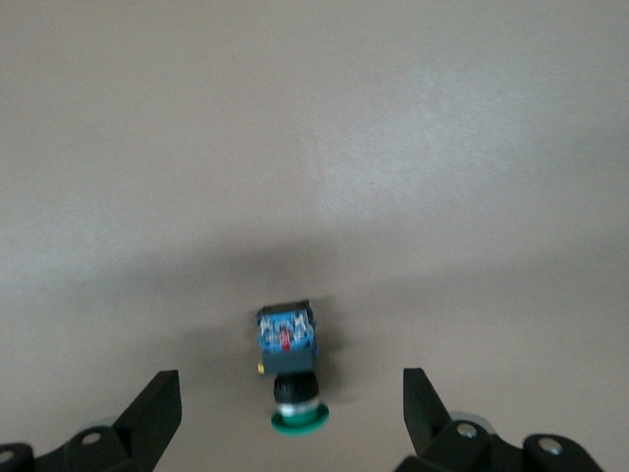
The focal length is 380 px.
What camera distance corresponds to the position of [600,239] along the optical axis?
0.806 feet

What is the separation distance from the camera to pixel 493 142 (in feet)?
0.797

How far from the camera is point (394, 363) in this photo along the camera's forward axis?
258mm

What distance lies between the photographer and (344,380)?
0.855 feet

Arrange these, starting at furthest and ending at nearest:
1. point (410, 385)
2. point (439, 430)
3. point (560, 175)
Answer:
point (560, 175)
point (410, 385)
point (439, 430)

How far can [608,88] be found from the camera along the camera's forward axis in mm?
237

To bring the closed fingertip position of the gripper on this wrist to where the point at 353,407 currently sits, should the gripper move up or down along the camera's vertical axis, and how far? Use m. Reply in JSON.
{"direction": "down", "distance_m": 0.058}

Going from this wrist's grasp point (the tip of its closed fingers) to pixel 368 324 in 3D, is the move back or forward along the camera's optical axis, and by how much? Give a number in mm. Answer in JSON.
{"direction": "forward", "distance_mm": 93}

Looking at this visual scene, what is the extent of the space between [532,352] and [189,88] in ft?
0.943

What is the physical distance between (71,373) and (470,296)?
0.283 meters

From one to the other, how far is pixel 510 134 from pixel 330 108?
11.6cm

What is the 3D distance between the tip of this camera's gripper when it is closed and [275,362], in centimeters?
6.9

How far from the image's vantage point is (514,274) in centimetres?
25.0

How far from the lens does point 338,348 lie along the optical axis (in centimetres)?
25.9

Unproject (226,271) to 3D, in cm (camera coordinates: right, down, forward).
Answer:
(-6.1, 2.3, 25.7)

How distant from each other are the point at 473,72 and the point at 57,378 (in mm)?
351

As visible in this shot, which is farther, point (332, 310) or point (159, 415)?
point (332, 310)

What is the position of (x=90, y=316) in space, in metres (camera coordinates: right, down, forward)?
(-0.158, 0.055, 0.264)

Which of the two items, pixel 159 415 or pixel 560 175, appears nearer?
pixel 159 415

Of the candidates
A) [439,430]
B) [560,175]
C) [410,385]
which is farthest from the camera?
[560,175]

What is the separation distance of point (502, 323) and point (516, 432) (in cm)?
7.8

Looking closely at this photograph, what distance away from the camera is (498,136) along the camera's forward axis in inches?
9.54

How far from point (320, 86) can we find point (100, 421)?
0.907 ft

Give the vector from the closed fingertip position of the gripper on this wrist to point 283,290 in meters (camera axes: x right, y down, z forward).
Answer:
(-0.012, -0.024, 0.093)

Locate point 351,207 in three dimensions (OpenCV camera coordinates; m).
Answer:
(0.023, -0.019, 0.250)

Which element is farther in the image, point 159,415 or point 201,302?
point 201,302

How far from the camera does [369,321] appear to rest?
0.841ft
